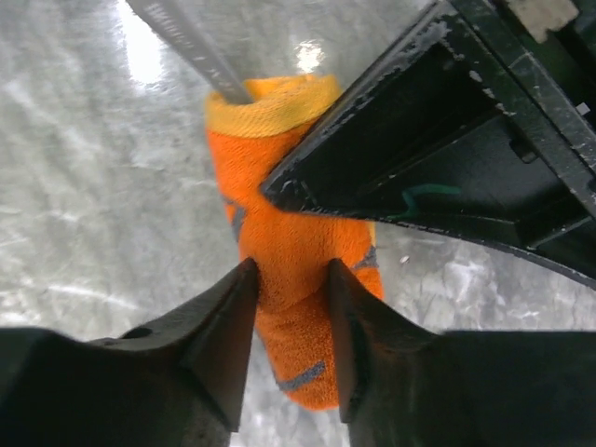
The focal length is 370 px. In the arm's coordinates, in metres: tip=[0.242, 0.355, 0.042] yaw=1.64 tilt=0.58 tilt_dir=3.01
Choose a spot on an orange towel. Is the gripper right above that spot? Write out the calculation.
Orange towel: at (292, 247)
Going straight down, the gripper lands at: (292, 266)
Gap right in the image ≈ -0.001 m
Gap up in the image ≈ 0.014 m
Image right, in the arm's axes = (cos(yaw), sin(yaw)) = (cos(1.64), sin(1.64)) = (-0.069, 0.998)
Image up, in the arm's axes = (-sin(yaw), cos(yaw)) = (-0.998, -0.069)
Move = gap right × image right + gap up × image up = -0.001 × (-0.069, 0.998) + 0.014 × (-0.998, -0.069) = (-0.014, -0.002) m
Target = tip + move = (0.242, 0.355) + (-0.014, -0.002) = (0.228, 0.353) m
Length of the move = √((-0.014)² + (-0.002)²) = 0.014 m
Lined up (within 0.02 m)? 0.014 < 0.02, so yes
